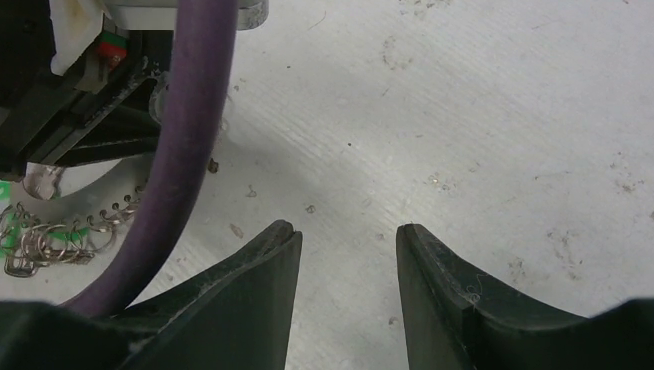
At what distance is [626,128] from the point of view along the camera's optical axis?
0.790ft

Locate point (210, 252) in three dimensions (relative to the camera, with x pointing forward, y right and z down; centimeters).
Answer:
(25.6, -6.7, 3.9)

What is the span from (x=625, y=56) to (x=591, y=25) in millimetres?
29

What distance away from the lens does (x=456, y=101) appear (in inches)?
10.23

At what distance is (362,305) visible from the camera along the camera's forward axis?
237 mm

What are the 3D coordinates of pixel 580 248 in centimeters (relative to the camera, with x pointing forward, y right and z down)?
(22.8, 13.9, 3.5)

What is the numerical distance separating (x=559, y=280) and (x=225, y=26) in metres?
0.227

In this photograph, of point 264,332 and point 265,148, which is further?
point 265,148

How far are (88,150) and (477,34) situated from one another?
0.757 ft

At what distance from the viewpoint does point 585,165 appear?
0.239 metres

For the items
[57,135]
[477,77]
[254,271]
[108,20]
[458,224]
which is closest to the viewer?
[254,271]

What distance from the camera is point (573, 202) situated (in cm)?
23.5

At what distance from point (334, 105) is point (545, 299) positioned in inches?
6.43

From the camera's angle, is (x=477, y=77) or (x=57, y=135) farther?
(x=477, y=77)

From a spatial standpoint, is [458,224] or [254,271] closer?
[254,271]

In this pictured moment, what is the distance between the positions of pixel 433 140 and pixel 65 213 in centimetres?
22.8

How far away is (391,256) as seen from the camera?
0.241 m

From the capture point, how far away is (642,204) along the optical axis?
229 mm

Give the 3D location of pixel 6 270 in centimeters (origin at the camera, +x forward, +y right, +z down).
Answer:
(27.0, -19.1, 5.1)

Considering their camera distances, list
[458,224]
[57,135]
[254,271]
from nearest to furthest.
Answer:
[254,271]
[57,135]
[458,224]

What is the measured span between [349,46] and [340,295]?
0.155 metres

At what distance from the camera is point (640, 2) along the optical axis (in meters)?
0.260

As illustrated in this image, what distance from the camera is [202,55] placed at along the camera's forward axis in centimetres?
6.3
